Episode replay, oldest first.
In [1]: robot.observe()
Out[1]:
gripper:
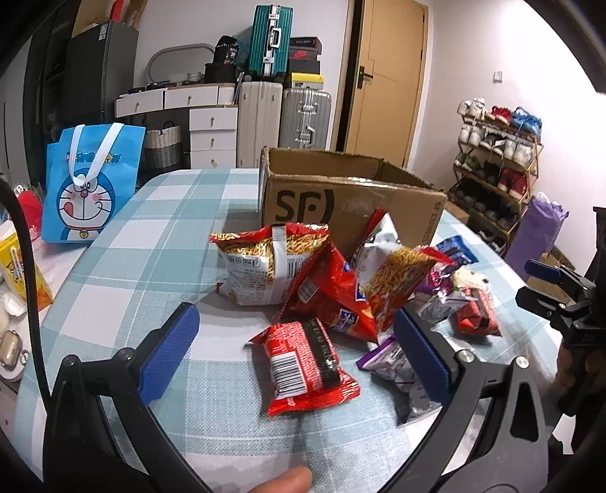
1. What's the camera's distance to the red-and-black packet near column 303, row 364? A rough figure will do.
~0.14m.
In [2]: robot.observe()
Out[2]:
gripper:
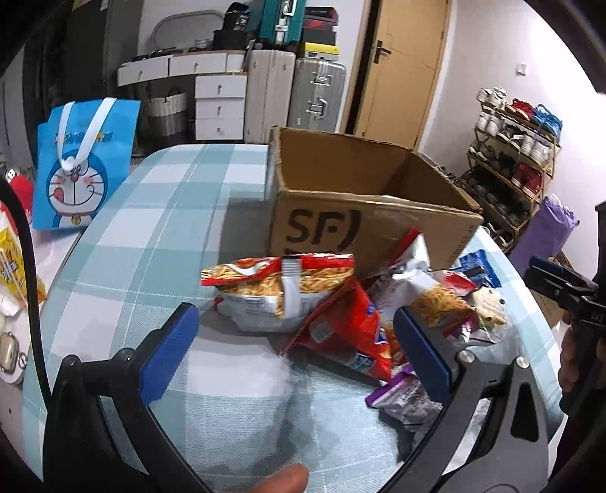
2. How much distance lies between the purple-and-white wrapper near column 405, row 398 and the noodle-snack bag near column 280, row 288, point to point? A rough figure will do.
~0.13m.
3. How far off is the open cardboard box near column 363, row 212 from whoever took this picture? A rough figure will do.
~0.16m.
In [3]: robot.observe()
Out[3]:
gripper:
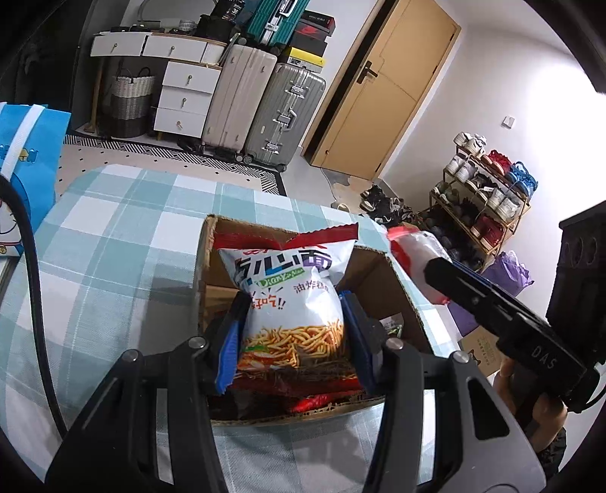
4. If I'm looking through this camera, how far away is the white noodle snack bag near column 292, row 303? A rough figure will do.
~0.09m.
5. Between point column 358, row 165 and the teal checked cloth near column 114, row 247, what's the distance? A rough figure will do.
~2.41m.
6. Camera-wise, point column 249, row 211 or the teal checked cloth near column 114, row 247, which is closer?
The teal checked cloth near column 114, row 247.
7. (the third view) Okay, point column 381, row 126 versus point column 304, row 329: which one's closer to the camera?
Point column 304, row 329.
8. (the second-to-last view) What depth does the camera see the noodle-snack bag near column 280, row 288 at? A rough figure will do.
~0.14m.
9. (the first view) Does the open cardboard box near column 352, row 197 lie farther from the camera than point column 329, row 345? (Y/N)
Y.
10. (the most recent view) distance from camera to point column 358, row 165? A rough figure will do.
~2.33m.
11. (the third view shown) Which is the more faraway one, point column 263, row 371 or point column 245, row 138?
Point column 245, row 138.
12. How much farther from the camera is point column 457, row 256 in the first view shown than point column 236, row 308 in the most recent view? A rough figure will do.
0.15m.
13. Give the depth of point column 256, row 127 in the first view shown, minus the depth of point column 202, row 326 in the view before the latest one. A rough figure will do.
1.41m.
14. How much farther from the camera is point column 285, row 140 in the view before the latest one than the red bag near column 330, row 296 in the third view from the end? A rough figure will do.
0.11m.
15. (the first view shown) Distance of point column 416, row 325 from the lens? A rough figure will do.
~0.08m.
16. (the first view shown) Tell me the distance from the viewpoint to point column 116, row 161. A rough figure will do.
~0.37m.
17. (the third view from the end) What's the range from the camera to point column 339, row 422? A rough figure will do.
~0.13m.
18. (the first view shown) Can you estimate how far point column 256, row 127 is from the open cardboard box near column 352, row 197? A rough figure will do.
~1.62m.
